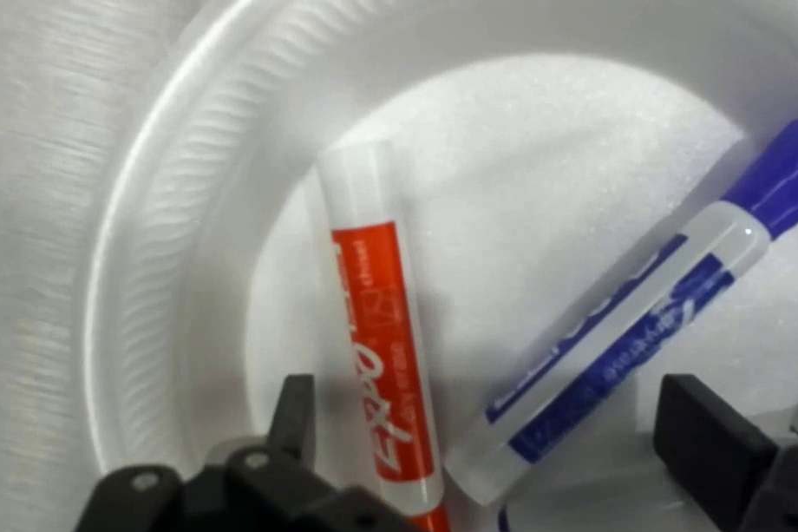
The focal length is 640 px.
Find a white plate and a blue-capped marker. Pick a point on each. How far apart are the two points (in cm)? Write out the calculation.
White plate: pixel (175, 244), depth ~ 15.5 cm
Blue-capped marker: pixel (634, 330), depth ~ 14.8 cm
Offset across the image ~ 11.1 cm
Depth offset = 15.5 - 14.8 = 0.7 cm
Total distance = sqrt(offset across the image**2 + depth offset**2) = sqrt(11.1**2 + 0.7**2) = 11.1 cm
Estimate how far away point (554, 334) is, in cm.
16.9
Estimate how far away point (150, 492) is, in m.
0.105
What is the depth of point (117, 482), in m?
0.107
